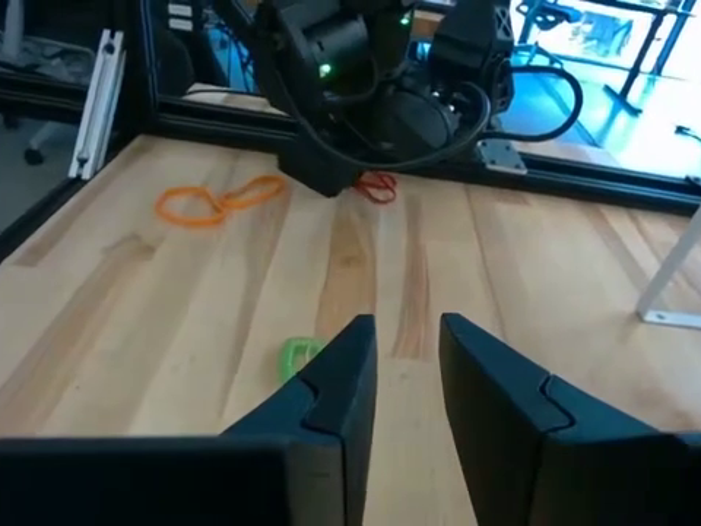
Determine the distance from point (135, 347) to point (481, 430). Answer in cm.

Just about 27.7 centimeters.

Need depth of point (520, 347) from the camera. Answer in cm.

Roughly 34.7 centimeters from the viewpoint.

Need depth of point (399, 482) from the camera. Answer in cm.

25.6 centimeters or so.

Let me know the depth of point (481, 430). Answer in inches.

It's 3.1 inches away.

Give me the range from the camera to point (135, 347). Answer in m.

It's about 0.306 meters away.

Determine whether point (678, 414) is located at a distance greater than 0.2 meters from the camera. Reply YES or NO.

YES

